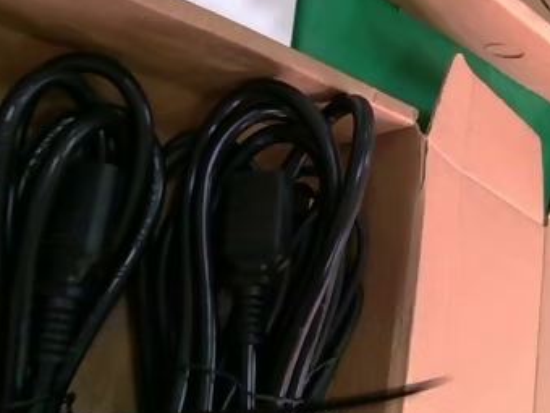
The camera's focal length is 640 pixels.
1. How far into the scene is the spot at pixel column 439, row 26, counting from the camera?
Depth: 29.8 cm.
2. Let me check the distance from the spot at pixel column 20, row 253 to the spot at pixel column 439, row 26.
About 21.4 cm.
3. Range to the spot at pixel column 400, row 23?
That's 29.6 cm.
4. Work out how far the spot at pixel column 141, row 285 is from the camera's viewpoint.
The camera is 21.0 cm from the spot at pixel column 141, row 285.
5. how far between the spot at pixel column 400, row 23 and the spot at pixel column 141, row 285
17.5 cm or so.
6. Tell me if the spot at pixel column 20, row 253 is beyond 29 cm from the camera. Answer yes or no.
No
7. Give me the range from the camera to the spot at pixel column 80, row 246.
I'd estimate 19.1 cm.
